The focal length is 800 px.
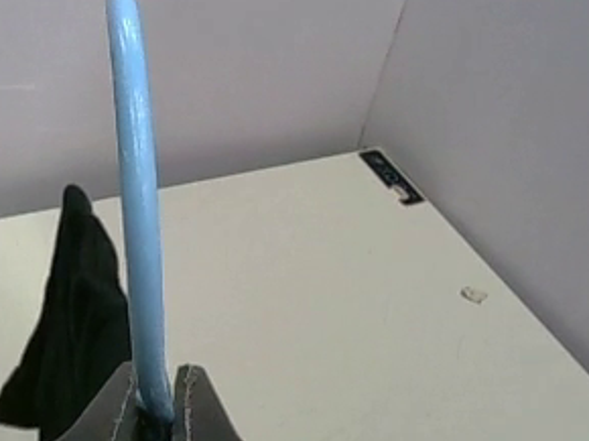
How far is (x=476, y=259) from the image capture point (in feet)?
3.182

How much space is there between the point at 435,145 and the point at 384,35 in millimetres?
148

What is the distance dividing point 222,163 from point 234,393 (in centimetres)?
36.3

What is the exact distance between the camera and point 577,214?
0.863 meters

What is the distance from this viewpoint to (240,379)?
0.756m

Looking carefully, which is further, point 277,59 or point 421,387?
point 277,59

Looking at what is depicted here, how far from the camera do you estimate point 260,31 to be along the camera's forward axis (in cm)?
91.1

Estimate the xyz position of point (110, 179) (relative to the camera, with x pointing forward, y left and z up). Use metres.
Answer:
(0.938, 0.219, 0.048)

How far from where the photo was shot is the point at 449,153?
99.6cm

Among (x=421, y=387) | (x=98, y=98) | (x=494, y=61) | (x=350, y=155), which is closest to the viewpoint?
(x=421, y=387)

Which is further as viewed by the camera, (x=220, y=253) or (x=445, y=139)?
(x=445, y=139)

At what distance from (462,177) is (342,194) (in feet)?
0.468

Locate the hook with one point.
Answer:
(133, 137)

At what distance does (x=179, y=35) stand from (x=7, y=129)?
0.682 ft

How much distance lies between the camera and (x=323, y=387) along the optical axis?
0.771 meters

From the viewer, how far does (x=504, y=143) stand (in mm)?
924

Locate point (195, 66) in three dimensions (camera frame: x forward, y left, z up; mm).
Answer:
(895, 111, 170)

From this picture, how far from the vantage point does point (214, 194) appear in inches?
37.56
